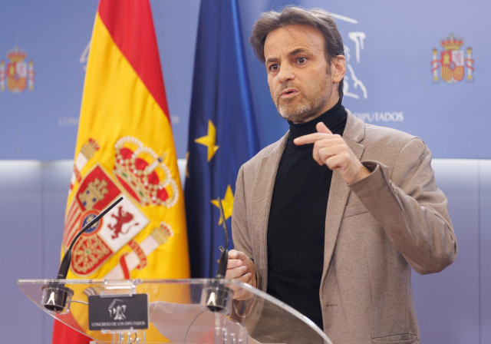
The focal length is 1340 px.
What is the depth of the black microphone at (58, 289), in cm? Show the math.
Opposite edges: (120, 197), (57, 313)
Real size across the line of sight: about 22.5 cm
Size in pixels = sqrt((120 - 57)^2 + (313 - 197)^2) = 132 px
Distance = focal length * real size / size in pixels = 1340 * 22.5 / 132 = 228.4 cm
